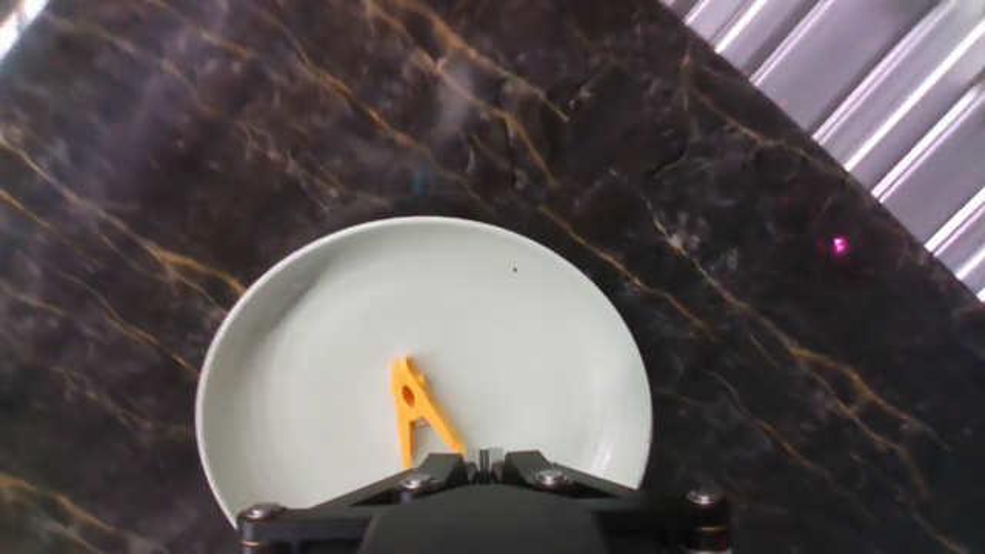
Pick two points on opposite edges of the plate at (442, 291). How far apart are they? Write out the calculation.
Actual size ≈ 18.3 cm
Edges: (201, 379), (633, 341)
Size in the image = √((633 − 201)² + (379 − 341)²) = 434 px
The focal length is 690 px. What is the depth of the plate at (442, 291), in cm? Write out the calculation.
Depth = focal length × actual size ÷ size in the image = 690 × 18.3 ÷ 434 = 29.1 cm
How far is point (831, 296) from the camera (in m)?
0.324
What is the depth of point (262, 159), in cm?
29.8
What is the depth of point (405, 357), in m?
0.320
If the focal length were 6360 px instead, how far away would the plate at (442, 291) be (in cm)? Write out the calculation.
Depth = focal length × actual size ÷ size in the image = 6360 × 18.3 ÷ 434 = 268.2 cm
